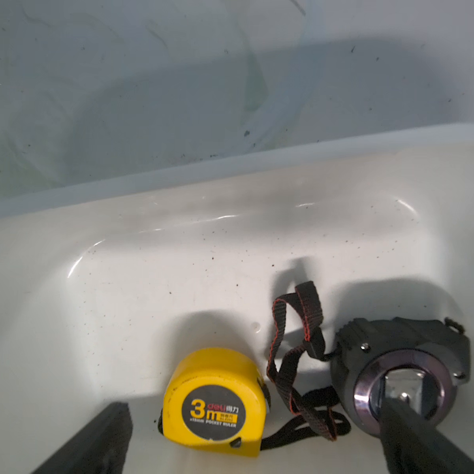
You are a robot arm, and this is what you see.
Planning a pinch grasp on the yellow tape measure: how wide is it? 5.4 cm.
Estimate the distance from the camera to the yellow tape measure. 14.2 cm.
